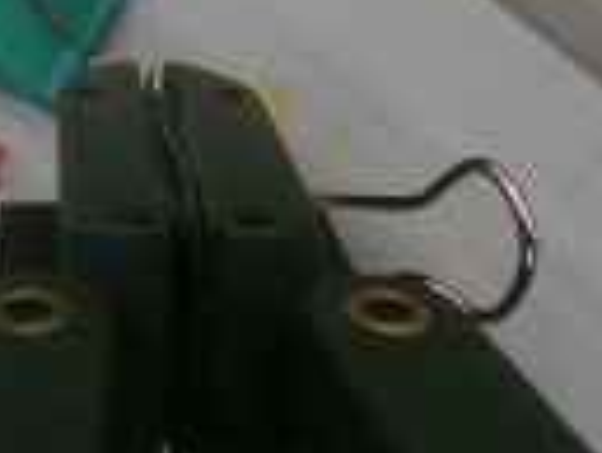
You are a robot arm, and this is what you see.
Q: Identify whichever of the yellow binder clip at pixel x=483, y=235 and point x=310, y=305 lies farther from the camera.
A: yellow binder clip at pixel x=483, y=235
Q: Depth estimate for point x=221, y=338, please. Give it in inches. Number only.
A: 3.3
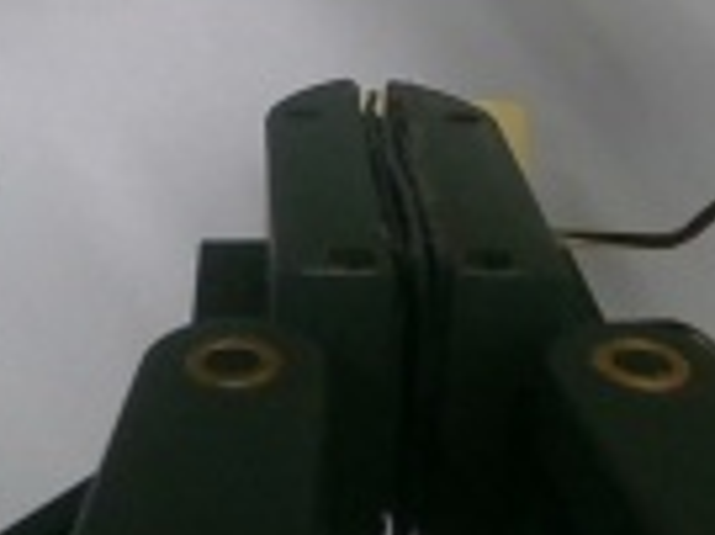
Q: Identify whichever of point x=516, y=278 and point x=553, y=188 lies farther from the camera.
A: point x=553, y=188
Q: Depth estimate for point x=336, y=23, please. Give it in inches. Number only.
A: 6.5
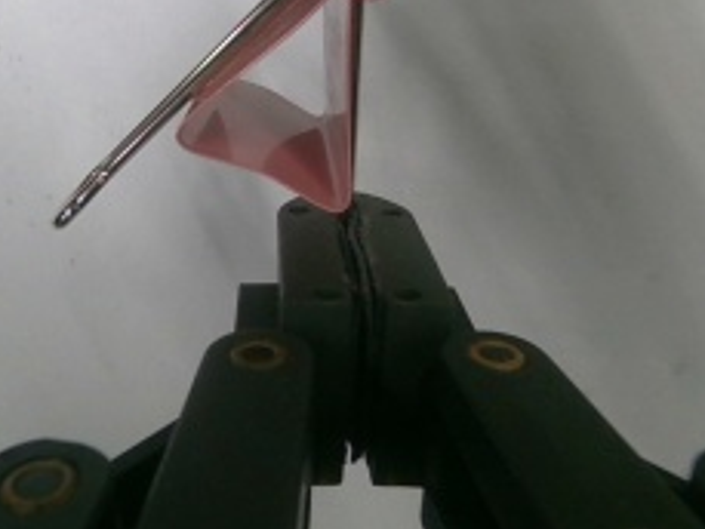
Q: Identify whichever of point x=23, y=484 and point x=118, y=204 lies farther from the camera.
A: point x=118, y=204
Q: Depth estimate for point x=543, y=152, please. Give it in inches. Number only.
A: 5.3
